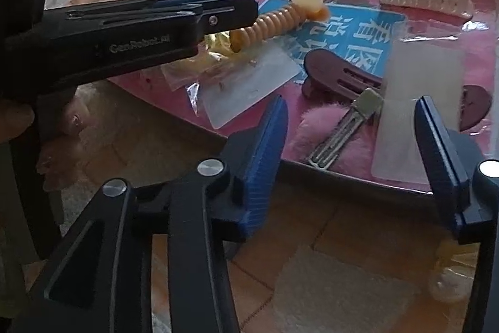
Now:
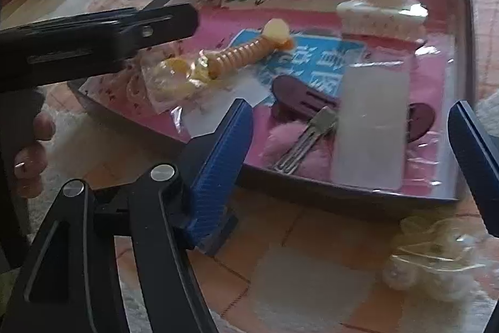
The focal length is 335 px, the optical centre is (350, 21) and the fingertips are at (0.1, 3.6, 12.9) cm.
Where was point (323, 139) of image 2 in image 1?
[365, 125]
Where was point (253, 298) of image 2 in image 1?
[276, 309]
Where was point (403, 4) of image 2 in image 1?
out of view
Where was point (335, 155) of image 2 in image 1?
[377, 146]
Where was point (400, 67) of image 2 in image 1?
[454, 43]
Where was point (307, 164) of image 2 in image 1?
[346, 155]
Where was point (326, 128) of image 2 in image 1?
[369, 113]
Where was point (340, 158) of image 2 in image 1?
[384, 148]
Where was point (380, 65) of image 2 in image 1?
[431, 40]
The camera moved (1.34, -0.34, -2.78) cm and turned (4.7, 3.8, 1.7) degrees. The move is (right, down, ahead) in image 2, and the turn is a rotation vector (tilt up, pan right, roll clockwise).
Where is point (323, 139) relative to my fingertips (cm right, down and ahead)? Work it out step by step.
Same point in image 1: (365, 125)
Lens distortion: too large to triangulate
Estimated depth: about 17.4 cm
Right of the camera: about -1.5 cm
Down from the camera: about 6.4 cm
From the fingertips = (right, down, depth) - fingertips = (-1.5, 6.4, 17.4) - (0.1, 3.6, 12.9) = (-1.6, 2.8, 4.5) cm
Between the fingers? no
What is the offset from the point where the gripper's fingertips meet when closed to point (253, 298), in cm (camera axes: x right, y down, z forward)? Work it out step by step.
Same point in image 1: (276, 309)
Lens distortion: large, but it has little effect on this depth
With the camera's turn undone = (276, 309) rotated by (-4.7, -3.8, -1.7) degrees = (255, 369)
Shift in y = 369 - 298 = 71 px
Pixels from centre = 369 - 21 = 348 px
Depth = (focal length * move down - pixels from centre * move ahead) / shift = (335 * (-0.34) - 348 * (-2.78)) / 71 = (-113.9 - (-967.44)) / 71 = 853.54 / 71 = 12.0 cm
Right of the camera: about -4.9 cm
Down from the camera: about 14.0 cm
From the fingertips = (right, down, depth) - fingertips = (-4.9, 14.0, 12.0) - (0.1, 3.6, 12.9) = (-5.0, 10.4, -0.9) cm
Between the fingers? no
